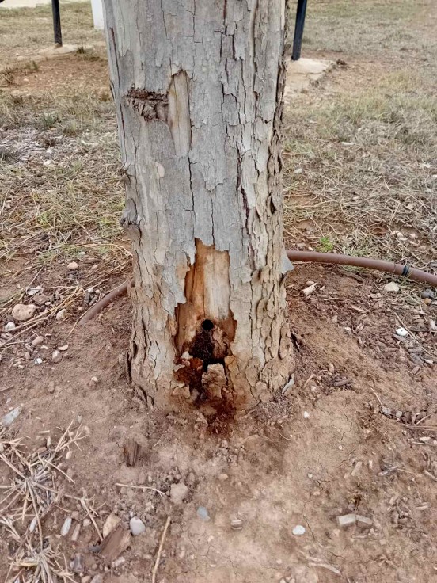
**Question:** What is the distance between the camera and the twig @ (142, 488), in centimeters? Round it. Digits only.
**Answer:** 97

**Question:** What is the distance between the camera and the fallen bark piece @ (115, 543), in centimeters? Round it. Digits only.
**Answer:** 91

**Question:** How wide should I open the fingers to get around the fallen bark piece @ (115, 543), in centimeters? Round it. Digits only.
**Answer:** 3

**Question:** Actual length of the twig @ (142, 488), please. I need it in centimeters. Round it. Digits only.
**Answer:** 7

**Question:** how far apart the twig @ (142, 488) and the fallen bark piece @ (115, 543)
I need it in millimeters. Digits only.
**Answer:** 87

